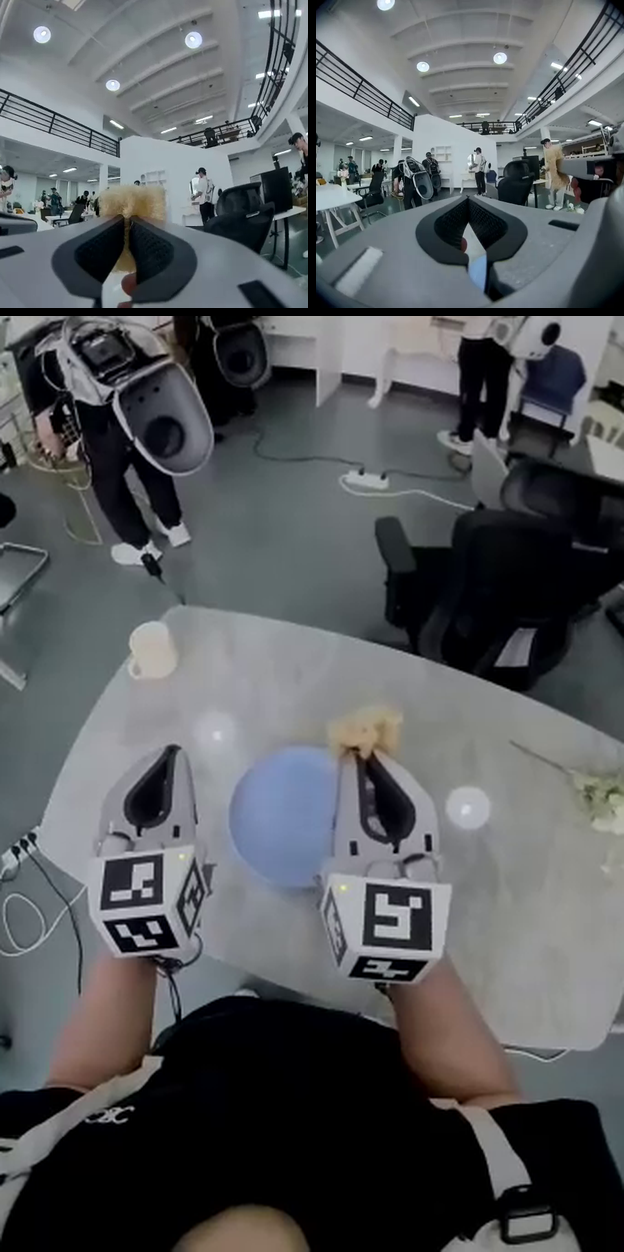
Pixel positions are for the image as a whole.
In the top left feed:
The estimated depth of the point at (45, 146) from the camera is 2138mm.
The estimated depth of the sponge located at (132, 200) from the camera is 101mm.
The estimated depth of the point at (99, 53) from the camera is 3118mm.
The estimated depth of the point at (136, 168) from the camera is 4086mm.
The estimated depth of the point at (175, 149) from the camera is 3810mm.
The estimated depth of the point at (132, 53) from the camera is 3467mm.
